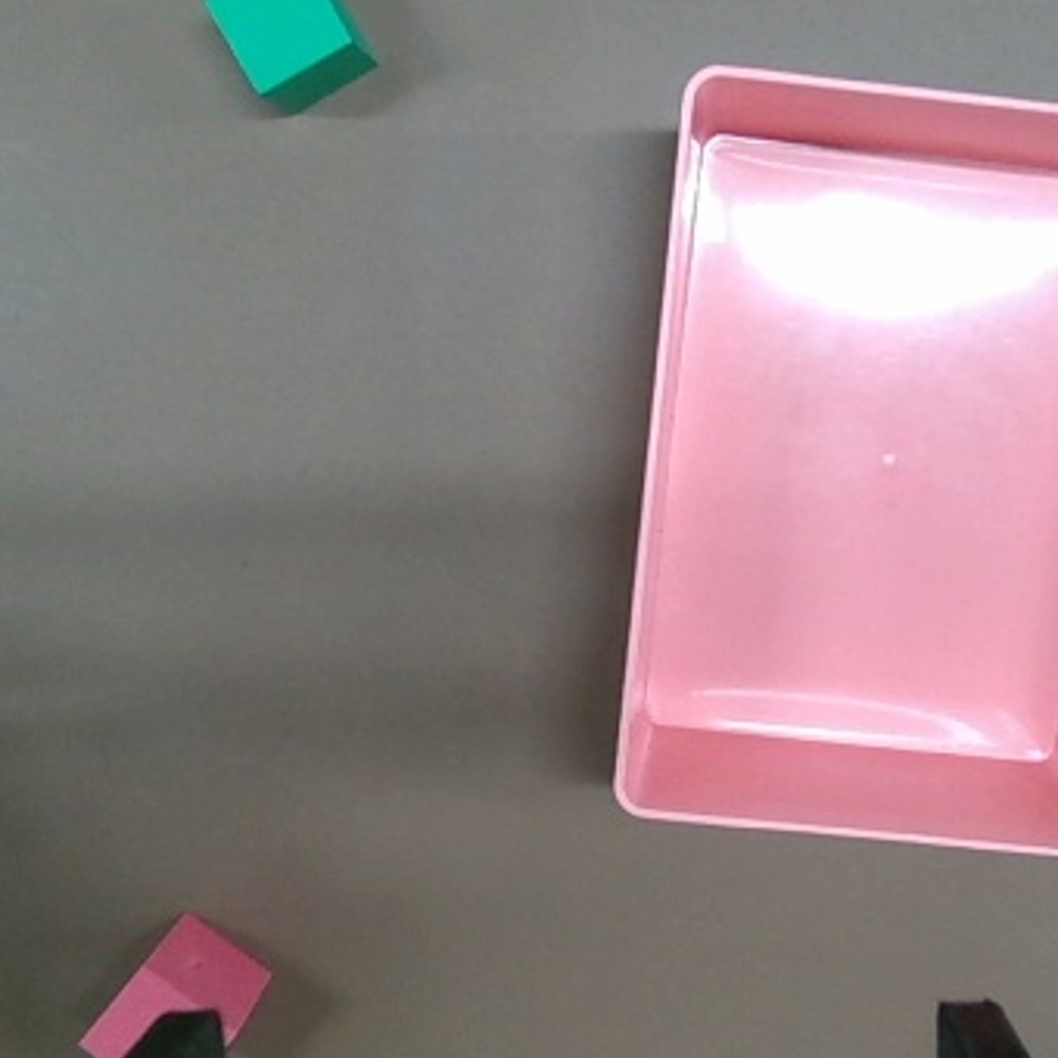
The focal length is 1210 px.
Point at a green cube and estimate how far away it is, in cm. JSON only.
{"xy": [294, 35], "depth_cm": 53.2}
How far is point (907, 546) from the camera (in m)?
0.627
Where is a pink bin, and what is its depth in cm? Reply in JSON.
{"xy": [956, 312], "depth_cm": 59.9}
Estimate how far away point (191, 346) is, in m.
0.608
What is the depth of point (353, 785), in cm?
66.1
